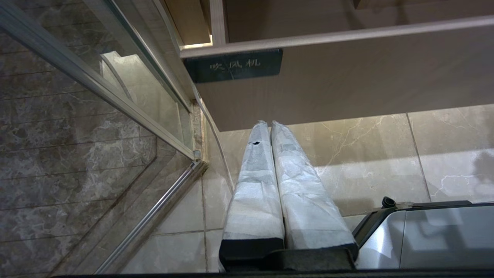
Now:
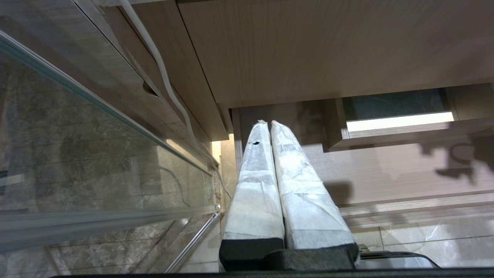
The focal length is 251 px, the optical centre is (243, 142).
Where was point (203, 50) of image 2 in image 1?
out of view
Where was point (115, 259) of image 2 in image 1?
[52, 228]
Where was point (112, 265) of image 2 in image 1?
[47, 237]
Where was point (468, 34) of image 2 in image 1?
out of view
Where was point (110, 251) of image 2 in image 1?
[47, 218]
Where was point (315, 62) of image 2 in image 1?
out of view
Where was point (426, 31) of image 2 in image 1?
out of view
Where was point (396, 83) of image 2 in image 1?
out of view
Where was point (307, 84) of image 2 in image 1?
out of view
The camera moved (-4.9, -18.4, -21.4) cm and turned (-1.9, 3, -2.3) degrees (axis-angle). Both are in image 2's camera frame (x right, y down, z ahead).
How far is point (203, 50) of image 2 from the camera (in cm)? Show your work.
In image 1: out of view, so can't triangulate
Depth by eye ≈ 27.4 cm
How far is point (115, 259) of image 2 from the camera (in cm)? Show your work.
In image 1: (52, 228)
Lens distortion: small
Corrected for the turn = (52, 228) rotated by (1.9, -3, 2.3) degrees = (29, 214)
Parallax in x = 29 - 115 = -86 px
Pixels from centre = 29 - 243 = -214 px
Depth = (focal length · move right - pixels from centre · move ahead) / parallax = (251 · (-4.9) - (-214) · (-21.4)) / (-86) = (-1229.9 - 4579.6) / (-86) = -5809.5 / (-86) = 67.6 cm
